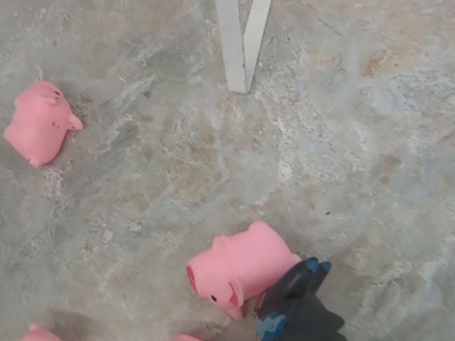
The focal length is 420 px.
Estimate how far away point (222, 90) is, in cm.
25.9
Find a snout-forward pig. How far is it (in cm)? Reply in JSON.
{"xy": [243, 266], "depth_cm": 18.3}
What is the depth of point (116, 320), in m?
0.213
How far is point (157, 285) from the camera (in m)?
0.216
